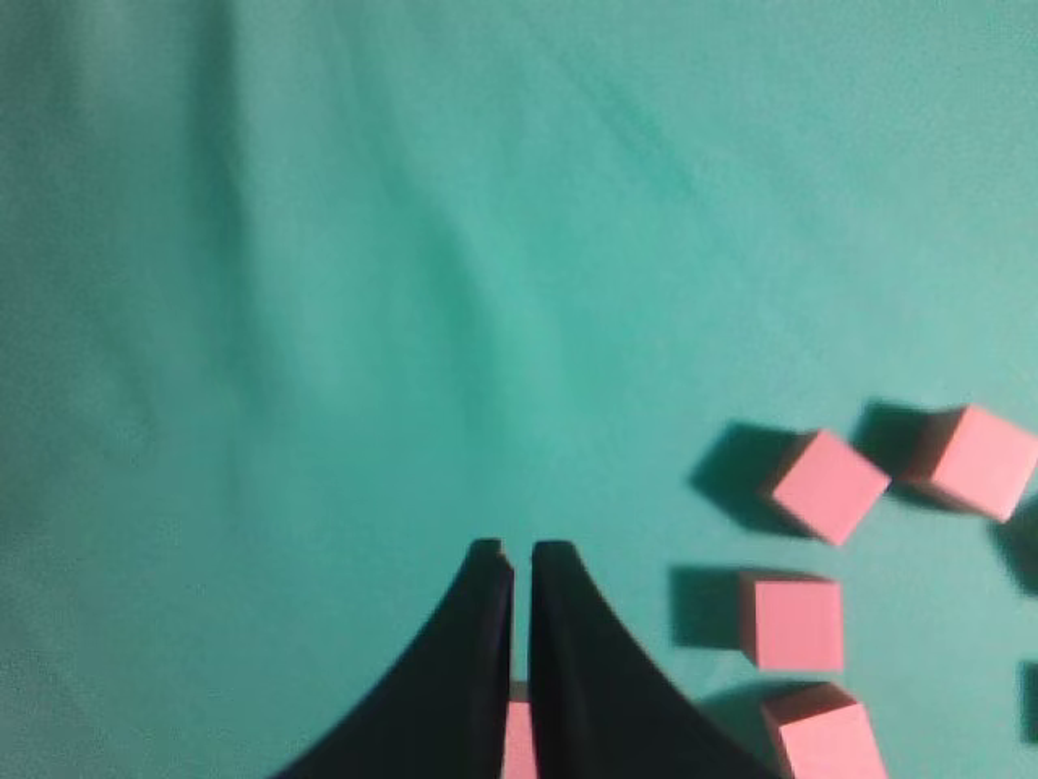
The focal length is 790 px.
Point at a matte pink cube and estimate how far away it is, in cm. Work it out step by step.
Pixel: (827, 486)
Edge pixels: (797, 521), (853, 449)
Size in pixels = √((853 - 797)² + (521 - 449)²) = 91 px
True size ≈ 3.1 cm
Depth = focal length × true size / size in pixels = 790 × 3.1 / 91 = 26.9 cm
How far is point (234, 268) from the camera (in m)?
0.321
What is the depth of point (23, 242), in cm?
32.7
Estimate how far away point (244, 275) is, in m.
0.320
